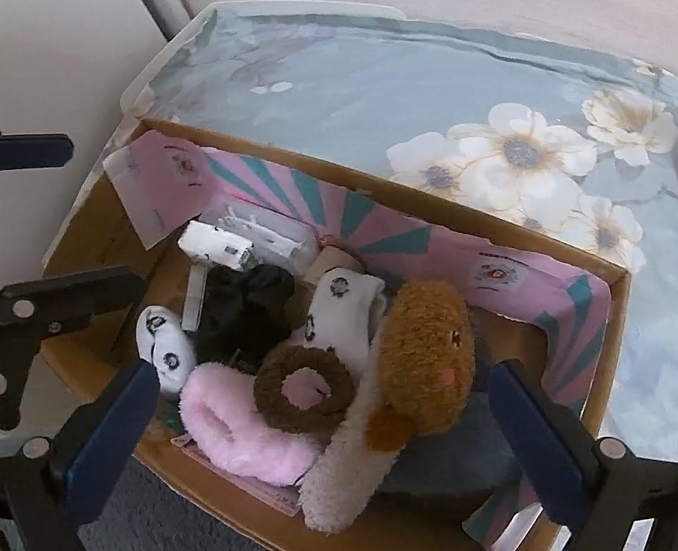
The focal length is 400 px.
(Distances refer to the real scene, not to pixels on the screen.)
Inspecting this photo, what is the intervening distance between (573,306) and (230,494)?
0.201m

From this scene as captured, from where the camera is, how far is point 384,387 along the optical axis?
0.166 m

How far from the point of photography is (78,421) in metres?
0.071

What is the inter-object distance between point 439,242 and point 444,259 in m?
0.013

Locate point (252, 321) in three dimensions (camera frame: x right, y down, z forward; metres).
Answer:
(-0.049, 0.027, 0.220)

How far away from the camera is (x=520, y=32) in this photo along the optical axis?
0.300 meters

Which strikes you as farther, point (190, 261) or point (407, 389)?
point (190, 261)

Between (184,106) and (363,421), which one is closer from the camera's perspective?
(363,421)

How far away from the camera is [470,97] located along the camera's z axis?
32.3cm

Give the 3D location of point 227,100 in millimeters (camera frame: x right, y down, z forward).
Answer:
(-119, -185, 380)

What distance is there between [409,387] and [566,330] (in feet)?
0.372

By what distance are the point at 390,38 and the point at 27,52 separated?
38.9cm

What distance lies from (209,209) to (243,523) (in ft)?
0.652

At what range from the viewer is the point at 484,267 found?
195 mm

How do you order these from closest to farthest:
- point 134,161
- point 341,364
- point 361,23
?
1. point 341,364
2. point 134,161
3. point 361,23

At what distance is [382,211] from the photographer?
0.655 feet

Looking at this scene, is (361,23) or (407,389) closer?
(407,389)

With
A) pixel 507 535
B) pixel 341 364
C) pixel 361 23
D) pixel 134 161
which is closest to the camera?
pixel 507 535

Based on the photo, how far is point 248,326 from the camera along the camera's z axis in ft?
0.725

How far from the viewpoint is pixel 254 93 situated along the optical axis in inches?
14.79

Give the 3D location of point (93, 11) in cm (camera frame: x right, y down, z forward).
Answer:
(-27.5, -29.4, 30.6)

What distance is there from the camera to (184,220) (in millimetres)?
304

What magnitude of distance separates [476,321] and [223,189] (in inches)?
7.49
